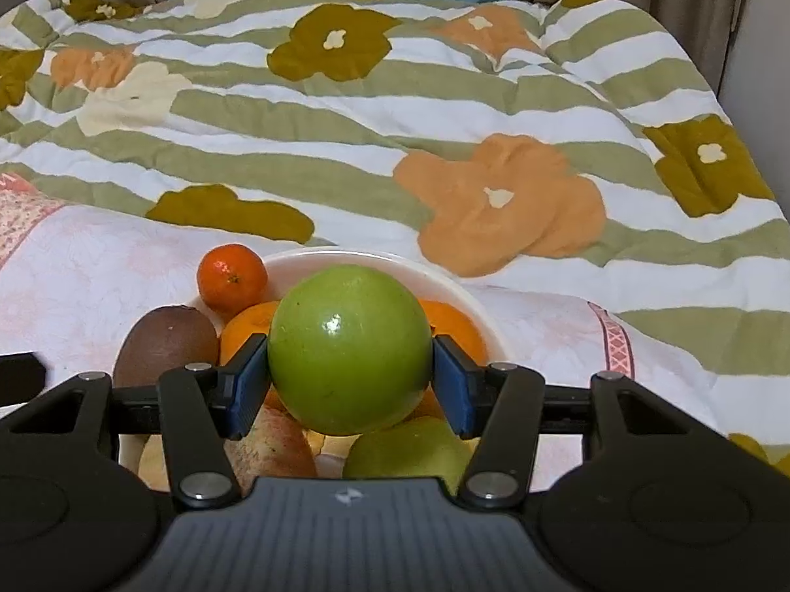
To end up at the kiwi at (167,338), does the green apple at (348,338) have to move farther from the camera or closer to it?
farther
In terms of the image's left and right, which way does the kiwi at (167,338) go to reach the green apple at (348,338)?
right
With the gripper camera view in mind, would the green apple at (348,338) be narrower than 9 cm? Yes or no?
yes
